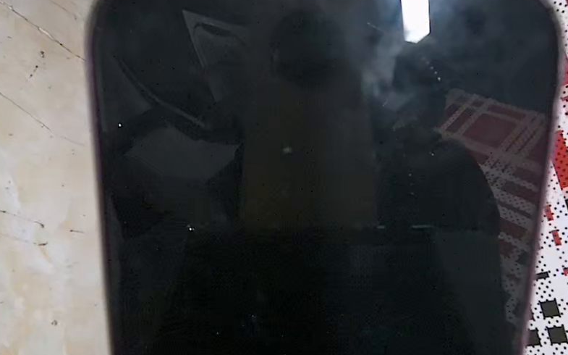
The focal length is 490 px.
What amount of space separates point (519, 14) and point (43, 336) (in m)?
0.293

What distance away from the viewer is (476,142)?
0.242 feet

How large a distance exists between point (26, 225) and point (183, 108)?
0.261 meters

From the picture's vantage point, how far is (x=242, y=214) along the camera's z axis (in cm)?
7.9

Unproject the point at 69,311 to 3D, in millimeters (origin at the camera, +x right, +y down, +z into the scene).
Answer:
(-127, 74, 297)

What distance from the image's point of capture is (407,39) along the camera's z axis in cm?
7.1

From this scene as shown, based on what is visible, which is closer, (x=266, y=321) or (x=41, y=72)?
(x=266, y=321)

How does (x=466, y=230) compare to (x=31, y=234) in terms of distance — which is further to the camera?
(x=31, y=234)

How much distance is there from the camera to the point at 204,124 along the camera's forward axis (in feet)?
0.249

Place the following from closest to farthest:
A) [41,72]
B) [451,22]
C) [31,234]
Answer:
[451,22] < [31,234] < [41,72]

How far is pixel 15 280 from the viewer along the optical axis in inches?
11.17

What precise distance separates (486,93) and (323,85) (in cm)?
2.5

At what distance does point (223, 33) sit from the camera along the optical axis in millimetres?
74

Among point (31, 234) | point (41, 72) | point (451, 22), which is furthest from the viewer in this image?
point (41, 72)

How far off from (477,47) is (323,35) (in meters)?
0.023

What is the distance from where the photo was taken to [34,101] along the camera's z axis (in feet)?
1.055

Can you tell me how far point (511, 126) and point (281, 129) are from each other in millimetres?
35

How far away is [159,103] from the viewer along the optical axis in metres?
0.076

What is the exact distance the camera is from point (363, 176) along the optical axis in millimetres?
76

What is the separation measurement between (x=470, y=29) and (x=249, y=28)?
0.033 m

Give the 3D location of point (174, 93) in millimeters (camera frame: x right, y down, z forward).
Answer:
(-16, -12, 76)

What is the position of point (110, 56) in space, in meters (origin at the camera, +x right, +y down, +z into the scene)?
(-0.026, -0.017, 0.075)
